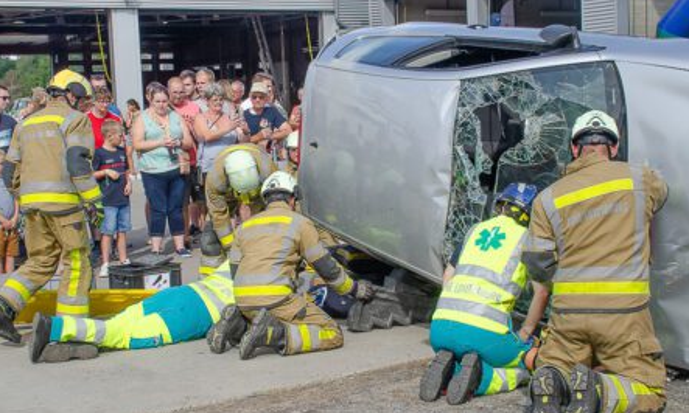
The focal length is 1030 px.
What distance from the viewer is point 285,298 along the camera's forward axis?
6629 mm

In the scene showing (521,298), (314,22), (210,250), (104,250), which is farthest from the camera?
(314,22)

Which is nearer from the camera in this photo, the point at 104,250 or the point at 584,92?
the point at 584,92

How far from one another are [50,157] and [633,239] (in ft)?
13.3

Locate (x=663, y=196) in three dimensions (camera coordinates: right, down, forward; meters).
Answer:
(1.62, -0.05, 5.24)

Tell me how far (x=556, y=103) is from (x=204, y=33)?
25.1 metres

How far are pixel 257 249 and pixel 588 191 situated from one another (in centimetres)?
239

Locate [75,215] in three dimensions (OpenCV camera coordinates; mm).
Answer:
(-1890, 60, 7183)

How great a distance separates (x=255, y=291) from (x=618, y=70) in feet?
8.60

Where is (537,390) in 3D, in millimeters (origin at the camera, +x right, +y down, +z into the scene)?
(916, 876, 4875)

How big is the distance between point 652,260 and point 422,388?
4.61 ft

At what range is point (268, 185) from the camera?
682cm

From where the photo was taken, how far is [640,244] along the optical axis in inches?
201

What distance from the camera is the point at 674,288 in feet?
17.7

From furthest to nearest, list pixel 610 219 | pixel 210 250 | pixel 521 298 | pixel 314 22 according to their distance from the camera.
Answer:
pixel 314 22
pixel 210 250
pixel 521 298
pixel 610 219

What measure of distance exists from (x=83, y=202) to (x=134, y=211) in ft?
25.8

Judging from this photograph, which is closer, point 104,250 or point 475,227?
point 475,227

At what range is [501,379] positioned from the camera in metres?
5.65

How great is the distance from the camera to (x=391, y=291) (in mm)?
7335

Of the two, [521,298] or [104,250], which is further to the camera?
[104,250]

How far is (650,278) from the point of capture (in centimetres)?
545

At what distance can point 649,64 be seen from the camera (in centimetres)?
555

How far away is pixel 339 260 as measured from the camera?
7.79 metres
